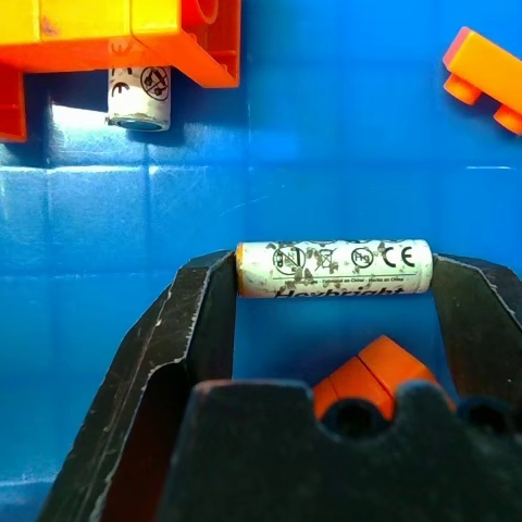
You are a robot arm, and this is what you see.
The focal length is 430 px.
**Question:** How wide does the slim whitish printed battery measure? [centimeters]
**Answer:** 1.3 centimetres

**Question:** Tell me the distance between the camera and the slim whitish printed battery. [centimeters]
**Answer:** 10.4 centimetres

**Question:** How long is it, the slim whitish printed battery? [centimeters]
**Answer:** 4.9 centimetres

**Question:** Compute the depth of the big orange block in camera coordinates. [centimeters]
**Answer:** 7.8 centimetres

